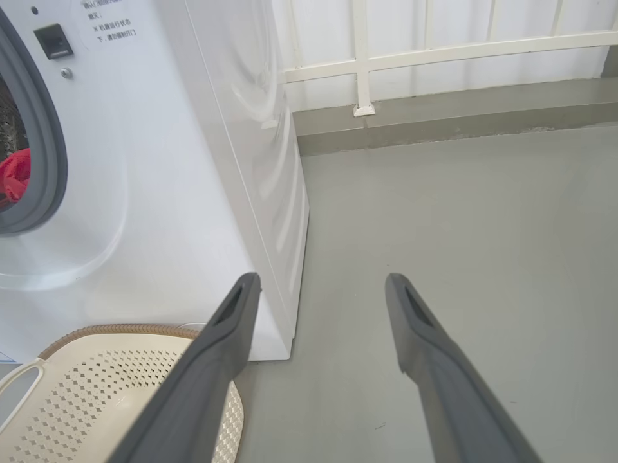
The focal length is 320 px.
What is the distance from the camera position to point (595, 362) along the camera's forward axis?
385 millimetres

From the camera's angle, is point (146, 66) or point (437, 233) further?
point (437, 233)

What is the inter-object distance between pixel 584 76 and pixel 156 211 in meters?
1.338

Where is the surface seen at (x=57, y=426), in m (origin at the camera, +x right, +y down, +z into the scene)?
(-0.358, 0.277, 0.427)

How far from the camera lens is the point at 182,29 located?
0.797 feet

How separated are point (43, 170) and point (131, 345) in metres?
0.235

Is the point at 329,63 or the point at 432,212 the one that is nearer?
the point at 432,212

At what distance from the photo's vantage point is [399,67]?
104.4 cm

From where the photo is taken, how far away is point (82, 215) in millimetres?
311

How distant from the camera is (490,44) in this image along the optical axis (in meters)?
0.946

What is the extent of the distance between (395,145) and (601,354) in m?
0.760

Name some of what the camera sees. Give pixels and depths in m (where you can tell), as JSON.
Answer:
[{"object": "white railing", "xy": [480, 49], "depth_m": 0.953}, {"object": "red clothes", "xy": [7, 177]}, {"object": "basket", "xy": [94, 386], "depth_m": 0.439}, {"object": "washing machine", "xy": [171, 161], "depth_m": 0.276}]

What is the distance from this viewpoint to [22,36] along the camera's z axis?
0.232 m

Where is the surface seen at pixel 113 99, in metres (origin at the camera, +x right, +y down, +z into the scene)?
(-0.147, -0.100, 0.249)

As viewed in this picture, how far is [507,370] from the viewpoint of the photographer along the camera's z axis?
40.7 cm

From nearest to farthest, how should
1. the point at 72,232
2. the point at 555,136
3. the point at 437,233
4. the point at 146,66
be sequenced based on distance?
the point at 146,66 → the point at 72,232 → the point at 437,233 → the point at 555,136

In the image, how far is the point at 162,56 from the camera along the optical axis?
9.00 inches

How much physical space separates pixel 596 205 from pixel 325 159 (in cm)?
69.6
